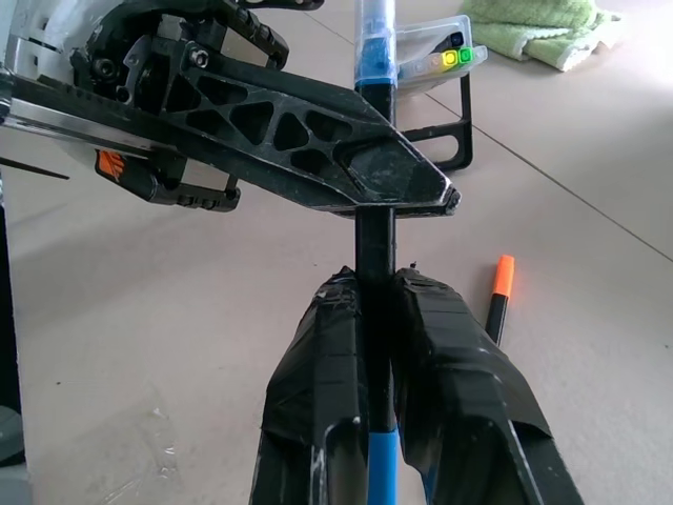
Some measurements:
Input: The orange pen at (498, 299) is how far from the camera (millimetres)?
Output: 237 millimetres or so.
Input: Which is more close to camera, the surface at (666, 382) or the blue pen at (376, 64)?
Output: The blue pen at (376, 64) is nearer.
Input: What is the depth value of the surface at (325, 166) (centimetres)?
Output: I'd estimate 8.7 centimetres.
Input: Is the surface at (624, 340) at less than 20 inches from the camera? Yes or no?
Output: yes
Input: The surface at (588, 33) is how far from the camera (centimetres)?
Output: Around 35.2 centimetres.
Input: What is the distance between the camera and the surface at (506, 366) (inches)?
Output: Its depth is about 2.4 inches.
